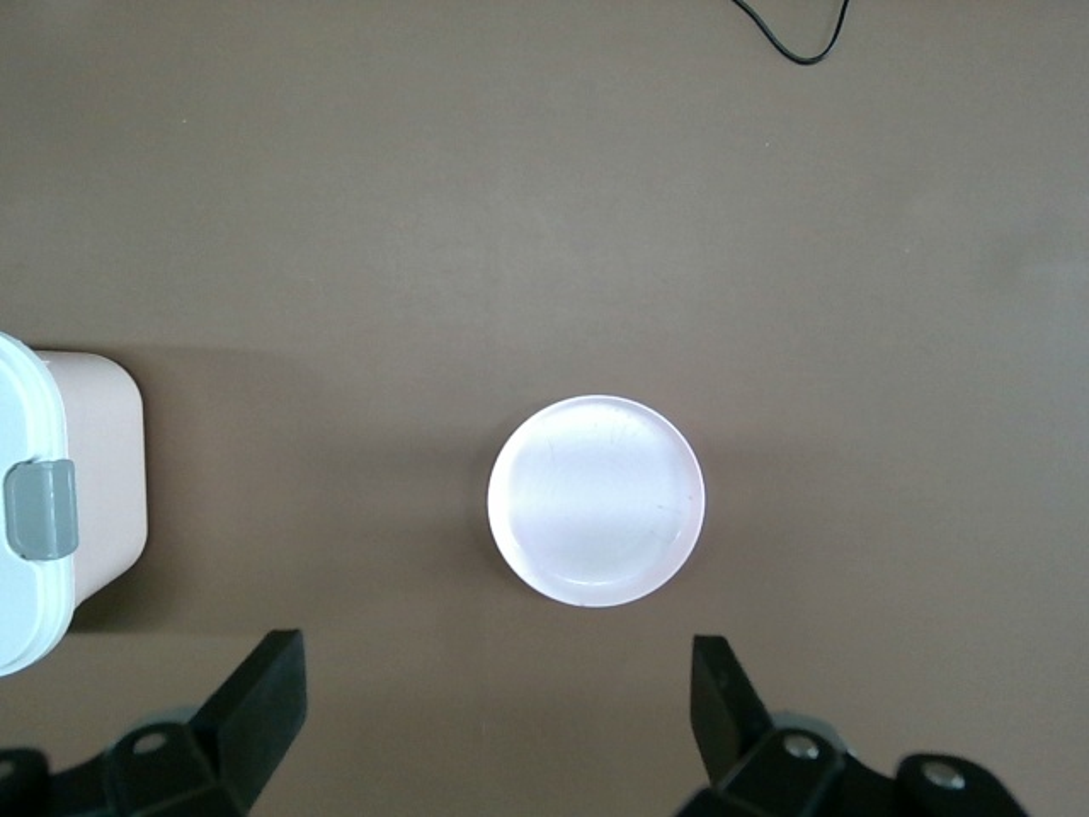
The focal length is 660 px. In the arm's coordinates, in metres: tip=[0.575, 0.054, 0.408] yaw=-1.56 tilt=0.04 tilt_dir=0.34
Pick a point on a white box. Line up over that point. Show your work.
White box: pixel (34, 511)
Going straight down, the gripper lands at: (537, 441)
Offset right in the picture ≈ -0.316 m
Offset up in the picture ≈ -0.020 m
Picture right, in the arm's axes = (cos(yaw), sin(yaw)) = (cos(-1.56), sin(-1.56)) = (0.011, -1.000)
Picture up, in the arm's axes = (-sin(yaw), cos(yaw)) = (1.000, 0.011)
Move = offset right × picture right + offset up × picture up = -0.316 × (0.011, -1.000) + (-0.020) × (1.000, 0.011) = (-0.023, 0.316) m
Goal = tip + move = (0.575, 0.054) + (-0.023, 0.316) = (0.552, 0.370) m
Length of the move = √((-0.023)² + 0.316²) = 0.317 m
Lined up already (within 0.02 m)? 0.317 ≥ 0.02, so no
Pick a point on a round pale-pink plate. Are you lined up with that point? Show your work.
Round pale-pink plate: pixel (594, 499)
Going straight down, the gripper lands at: (537, 441)
Offset right in the picture ≈ 0.049 m
Offset up in the picture ≈ -0.053 m
Picture right, in the arm's axes = (cos(yaw), sin(yaw)) = (cos(-1.56), sin(-1.56)) = (0.011, -1.000)
Picture up, in the arm's axes = (-sin(yaw), cos(yaw)) = (1.000, 0.011)
Move = offset right × picture right + offset up × picture up = 0.049 × (0.011, -1.000) + (-0.053) × (1.000, 0.011) = (-0.052, -0.050) m
Goal = tip + move = (0.575, 0.054) + (-0.052, -0.050) = (0.523, 0.004) m
Length of the move = √((-0.052)² + (-0.050)²) = 0.072 m
Lined up (within 0.02 m)? 0.072 ≥ 0.02, so no
